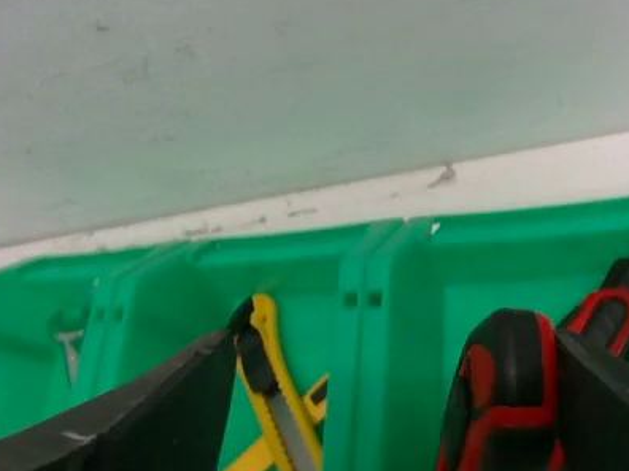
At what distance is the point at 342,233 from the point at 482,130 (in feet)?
0.284

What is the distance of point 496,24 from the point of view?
0.796 feet

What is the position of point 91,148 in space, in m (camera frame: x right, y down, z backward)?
(-0.114, -0.045, -0.340)

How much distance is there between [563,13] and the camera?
23.5 centimetres

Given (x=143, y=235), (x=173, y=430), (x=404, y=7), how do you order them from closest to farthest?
(x=173, y=430)
(x=404, y=7)
(x=143, y=235)

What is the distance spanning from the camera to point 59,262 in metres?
0.377

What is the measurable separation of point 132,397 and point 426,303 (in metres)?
0.190

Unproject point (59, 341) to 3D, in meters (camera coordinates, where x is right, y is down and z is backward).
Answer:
(-0.152, 0.064, -0.396)

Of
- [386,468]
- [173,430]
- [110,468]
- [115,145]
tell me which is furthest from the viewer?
[115,145]

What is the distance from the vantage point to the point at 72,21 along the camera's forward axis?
0.261m

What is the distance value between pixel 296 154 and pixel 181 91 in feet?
0.223

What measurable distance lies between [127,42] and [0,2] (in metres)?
0.046

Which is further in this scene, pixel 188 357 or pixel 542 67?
pixel 542 67

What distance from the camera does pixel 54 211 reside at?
40.4 cm

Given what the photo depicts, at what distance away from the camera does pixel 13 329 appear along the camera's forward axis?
381mm

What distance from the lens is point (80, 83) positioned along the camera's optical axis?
0.295m

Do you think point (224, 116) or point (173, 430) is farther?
point (224, 116)

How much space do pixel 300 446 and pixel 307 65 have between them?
6.66 inches

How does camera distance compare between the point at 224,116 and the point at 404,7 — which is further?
the point at 224,116

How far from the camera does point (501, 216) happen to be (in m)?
0.274

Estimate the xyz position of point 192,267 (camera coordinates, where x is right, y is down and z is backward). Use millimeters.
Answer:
(-62, 17, -334)

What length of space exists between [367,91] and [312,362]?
5.40 inches

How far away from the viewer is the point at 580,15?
235 millimetres
